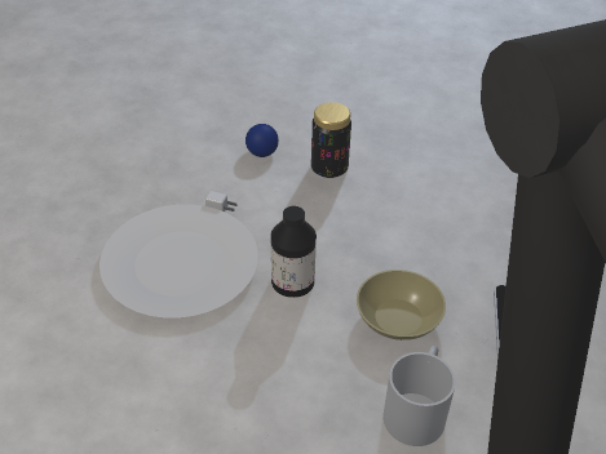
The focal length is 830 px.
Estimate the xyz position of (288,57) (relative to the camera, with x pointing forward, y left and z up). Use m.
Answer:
(1.646, 0.028, 0.335)

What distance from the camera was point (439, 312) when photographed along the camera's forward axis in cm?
114.4

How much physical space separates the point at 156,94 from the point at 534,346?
41.88 inches

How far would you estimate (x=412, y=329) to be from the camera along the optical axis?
115.0cm

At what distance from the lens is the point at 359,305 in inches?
45.15

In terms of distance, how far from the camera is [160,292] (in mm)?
1191

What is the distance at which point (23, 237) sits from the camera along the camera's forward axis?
1.272 meters

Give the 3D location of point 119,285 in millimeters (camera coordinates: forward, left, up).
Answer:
(1188, 264, -85)

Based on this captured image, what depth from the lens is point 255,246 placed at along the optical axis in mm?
1244

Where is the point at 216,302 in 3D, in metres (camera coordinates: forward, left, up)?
(1.166, 0.122, -0.106)

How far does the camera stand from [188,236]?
127.4cm

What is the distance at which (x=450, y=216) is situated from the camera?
132.3 centimetres

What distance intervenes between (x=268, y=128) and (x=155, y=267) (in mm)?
322

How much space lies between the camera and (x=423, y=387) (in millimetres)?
1060
